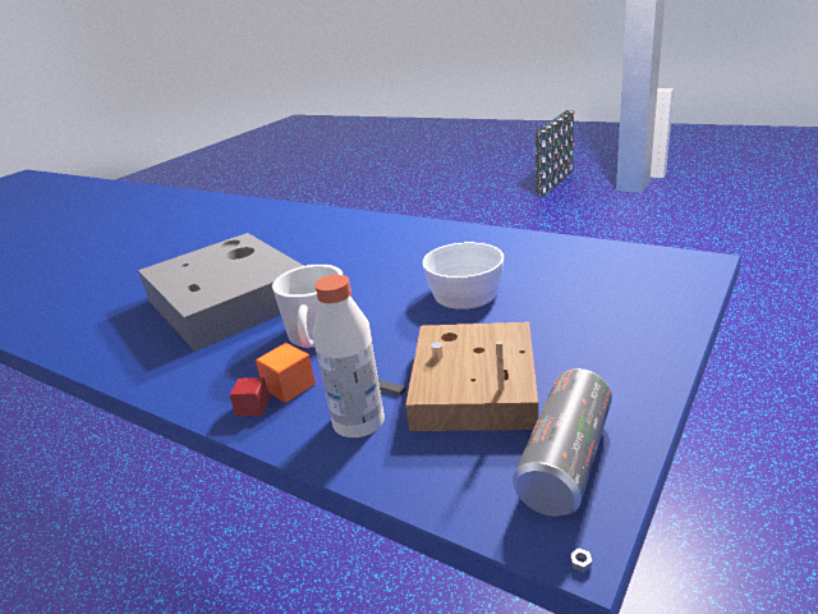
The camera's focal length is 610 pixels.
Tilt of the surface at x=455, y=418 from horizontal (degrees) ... 90
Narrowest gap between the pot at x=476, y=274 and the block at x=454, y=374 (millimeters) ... 80
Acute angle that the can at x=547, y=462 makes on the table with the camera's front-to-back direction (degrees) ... 29
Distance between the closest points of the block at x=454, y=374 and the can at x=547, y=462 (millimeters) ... 6
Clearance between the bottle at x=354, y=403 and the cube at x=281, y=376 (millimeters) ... 57
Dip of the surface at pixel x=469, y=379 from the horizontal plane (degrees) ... 1
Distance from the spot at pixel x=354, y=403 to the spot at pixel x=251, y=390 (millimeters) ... 124
